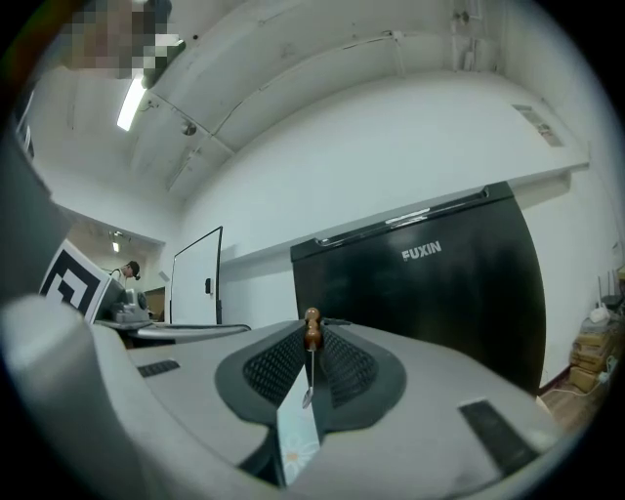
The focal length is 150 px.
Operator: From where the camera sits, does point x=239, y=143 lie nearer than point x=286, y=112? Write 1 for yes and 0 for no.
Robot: 0
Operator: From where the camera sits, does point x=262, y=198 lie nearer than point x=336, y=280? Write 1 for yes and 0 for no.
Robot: 0
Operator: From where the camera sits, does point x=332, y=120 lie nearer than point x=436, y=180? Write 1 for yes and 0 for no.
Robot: 0
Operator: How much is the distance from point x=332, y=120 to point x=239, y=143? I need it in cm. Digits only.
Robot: 134.5
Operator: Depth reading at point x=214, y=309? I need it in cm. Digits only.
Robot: 85.0
